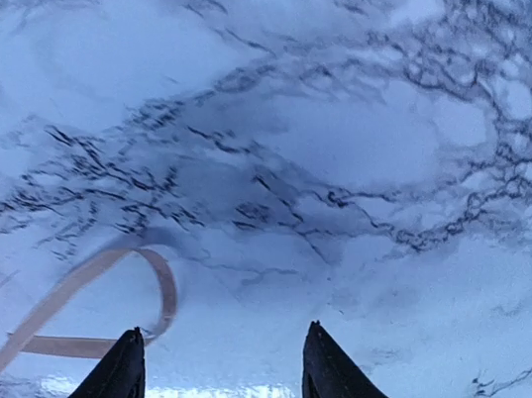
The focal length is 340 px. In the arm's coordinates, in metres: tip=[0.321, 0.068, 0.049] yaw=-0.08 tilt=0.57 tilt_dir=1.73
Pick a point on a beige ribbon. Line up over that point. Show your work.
Beige ribbon: at (24, 340)
Where the gripper would land: (239, 303)
Error right in the picture ≈ -0.123 m
Error up in the picture ≈ -0.035 m
Picture right, in the arm's axes = (cos(yaw), sin(yaw)) = (cos(-0.08), sin(-0.08)) = (0.997, -0.080)
Picture up, in the arm's axes = (-sin(yaw), cos(yaw)) = (0.080, 0.997)
Move = error right × picture right + error up × picture up = -0.123 × (0.997, -0.080) + (-0.035) × (0.080, 0.997) = (-0.125, -0.025) m
New position = tip + move = (0.321, 0.068) + (-0.125, -0.025) = (0.196, 0.043) m
Length of the move = √((-0.125)² + (-0.025)²) = 0.127 m
Lined up to begin with (within 0.02 m)? 0.127 ≥ 0.02, so no
